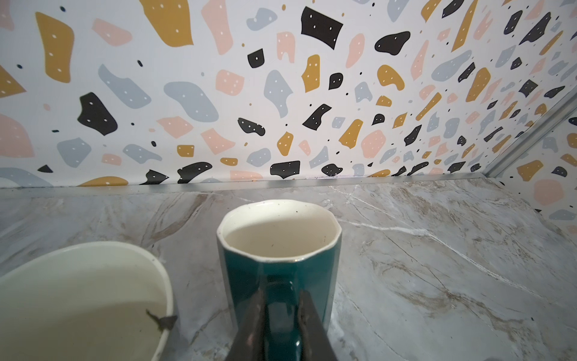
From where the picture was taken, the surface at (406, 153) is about 443 millimetres away.
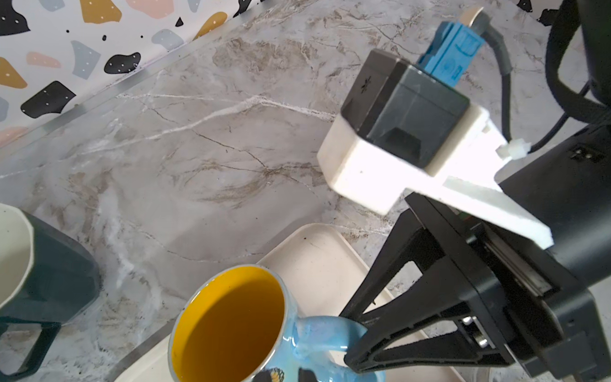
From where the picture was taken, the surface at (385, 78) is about 102 millimetres away.
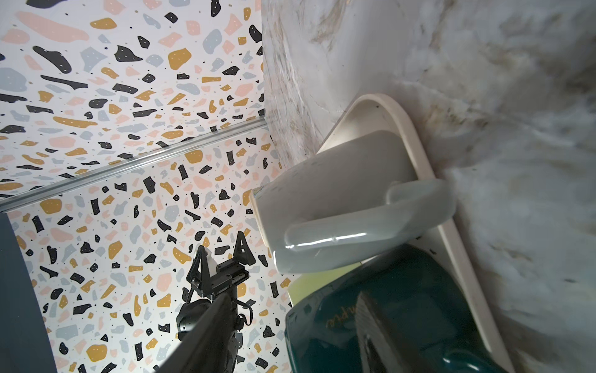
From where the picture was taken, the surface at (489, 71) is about 84 millimetres away.
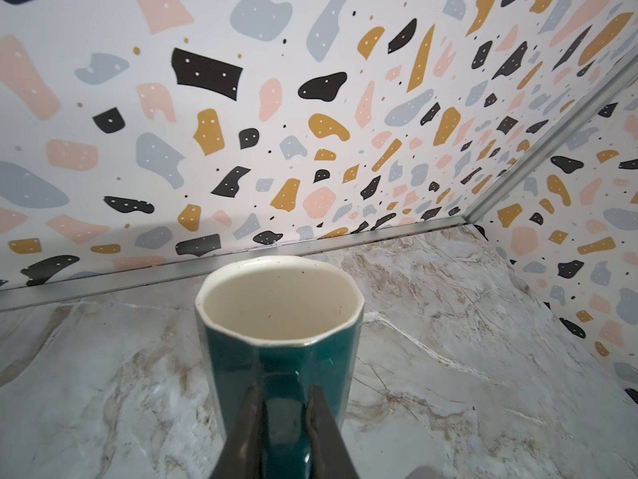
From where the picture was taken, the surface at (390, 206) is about 517 millimetres away.
